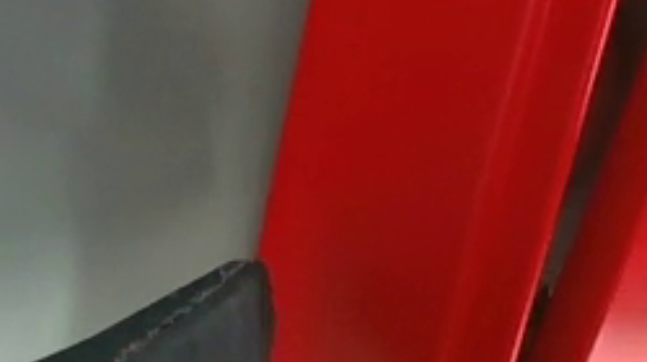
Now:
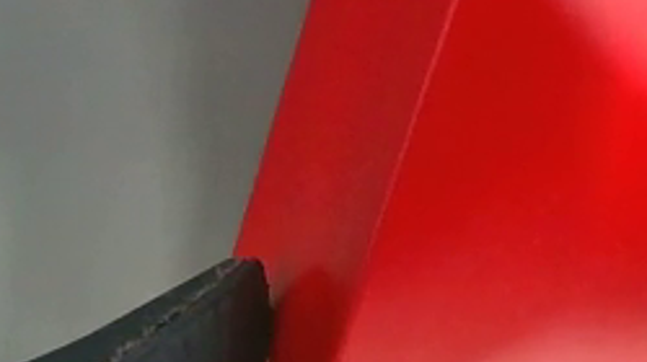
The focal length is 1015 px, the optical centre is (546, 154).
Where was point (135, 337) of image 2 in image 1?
on the gripper
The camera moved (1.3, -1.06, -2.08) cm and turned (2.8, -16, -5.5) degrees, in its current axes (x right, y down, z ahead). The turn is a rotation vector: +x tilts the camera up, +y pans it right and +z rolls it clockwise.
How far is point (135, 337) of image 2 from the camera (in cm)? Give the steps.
Same point in image 1: it moves with the camera, so can't triangulate
Depth by eye: about 11.2 cm
